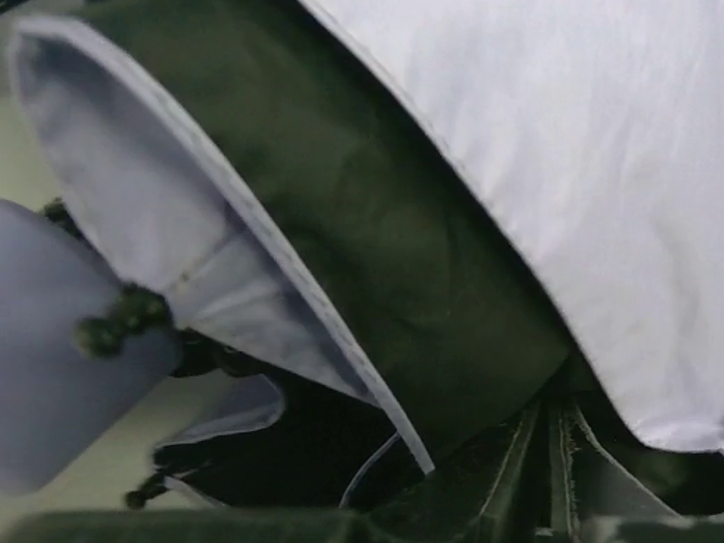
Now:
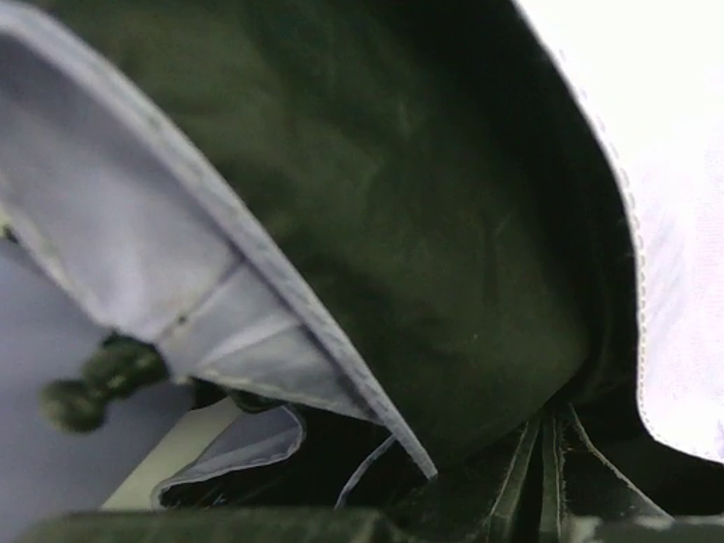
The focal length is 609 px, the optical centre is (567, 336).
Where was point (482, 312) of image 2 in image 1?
[444, 286]
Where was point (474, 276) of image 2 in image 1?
[436, 253]
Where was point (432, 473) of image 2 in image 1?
on the gripper
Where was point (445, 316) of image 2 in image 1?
[408, 286]
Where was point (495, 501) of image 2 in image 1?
on the gripper
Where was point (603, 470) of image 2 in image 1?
on the gripper
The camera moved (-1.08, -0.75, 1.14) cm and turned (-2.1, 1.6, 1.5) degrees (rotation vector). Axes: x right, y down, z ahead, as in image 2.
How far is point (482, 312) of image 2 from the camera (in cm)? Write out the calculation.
In image 1: (444, 286)
Lens distortion: small
Without the rotation = (444, 286) rotated by (2.1, -1.6, -1.5) degrees = (424, 267)
Shift in x = 424 − 482 = -58 px
Pixels from centre = 424 − 567 = -143 px
Depth = (focal length × move right − pixels from centre × move ahead) ÷ shift = (609 × (-1.08) − (-143) × 1.14) ÷ (-58) = (-657.72 − (-163.02)) ÷ (-58) = -494.7 ÷ (-58) = 8.5 cm
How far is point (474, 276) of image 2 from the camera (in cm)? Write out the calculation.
In image 1: (436, 253)
Lens distortion: small
Without the rotation = (436, 253) rotated by (2.1, -1.6, -1.5) degrees = (415, 233)
Shift in x = 415 − 474 = -59 px
Pixels from centre = 415 − 567 = -152 px
Depth = (focal length × move right − pixels from centre × move ahead) ÷ shift = (609 × (-1.08) − (-152) × 1.14) ÷ (-59) = (-657.72 − (-173.28)) ÷ (-59) = -484.44 ÷ (-59) = 8.2 cm
